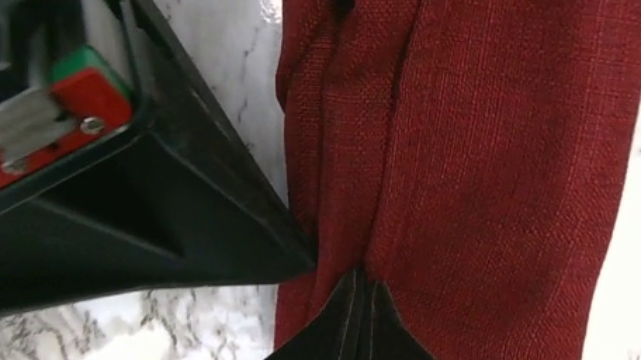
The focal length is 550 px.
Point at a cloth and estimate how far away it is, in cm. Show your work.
Pixel: (470, 17)
Edges: (286, 129), (630, 137)
Size in pixels = √((630 − 286)² + (137 − 129)²) = 344 px
Physical size ≈ 8.6 cm
Distance from the camera = focal length × physical size / size in pixels = 550 × 8.6 / 344 = 13.8 cm
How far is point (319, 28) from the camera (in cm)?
13.1
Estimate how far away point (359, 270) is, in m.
0.14
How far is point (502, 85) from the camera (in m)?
0.13
